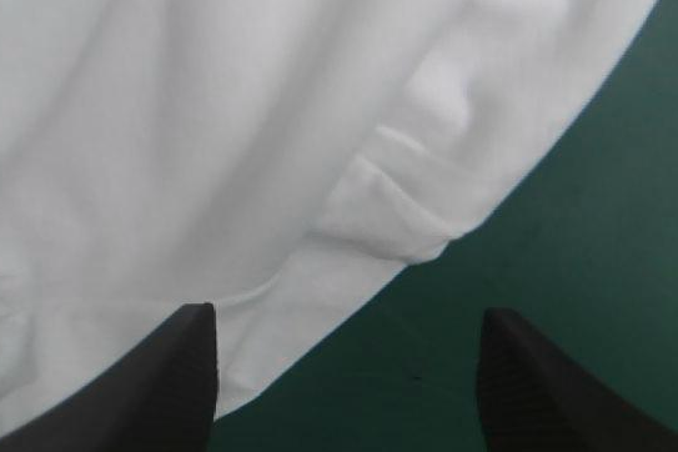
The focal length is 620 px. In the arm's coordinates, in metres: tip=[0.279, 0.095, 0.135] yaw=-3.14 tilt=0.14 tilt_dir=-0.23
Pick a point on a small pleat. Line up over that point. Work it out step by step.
Small pleat: pixel (398, 211)
Going straight down, the gripper lands at: (370, 246)
Gap right in the picture: about 0.007 m
Gap up in the picture: about 0.013 m
Picture right, in the arm's axes = (cos(yaw), sin(yaw)) = (cos(-3.14), sin(-3.14)) = (-1.000, -0.002)
Picture up, in the arm's axes = (-sin(yaw), cos(yaw)) = (0.002, -1.000)
Move = gap right * picture right + gap up * picture up = 0.007 * (-1.000, -0.002) + 0.013 * (0.002, -1.000) = (-0.007, -0.013) m
New position = tip + move = (0.279, 0.095) + (-0.007, -0.013) = (0.272, 0.082) m
Length of the move = sqrt((-0.007)^2 + (-0.013)^2) = 0.015 m
Lined up to begin with (within 0.02 m)? 0.015 < 0.02, so yes
